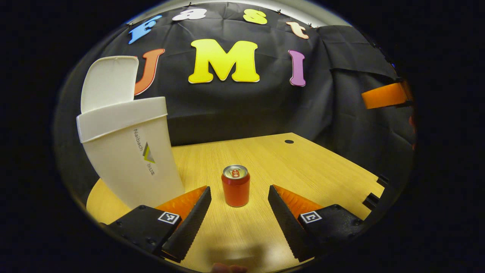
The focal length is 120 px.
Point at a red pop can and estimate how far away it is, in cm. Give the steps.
Location: (235, 185)
Opposite edges: (222, 185), (249, 185)
Span in pixels = 249 - 222 = 27 px
True span ≈ 5.6 cm
Distance from the camera = focal length · true span / span in pixels = 120 · 5.6 / 27 = 24.9 cm
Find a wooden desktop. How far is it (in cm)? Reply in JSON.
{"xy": [303, 167], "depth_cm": 41.1}
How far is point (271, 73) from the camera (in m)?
0.58
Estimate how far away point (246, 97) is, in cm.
59.8
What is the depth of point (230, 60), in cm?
49.1
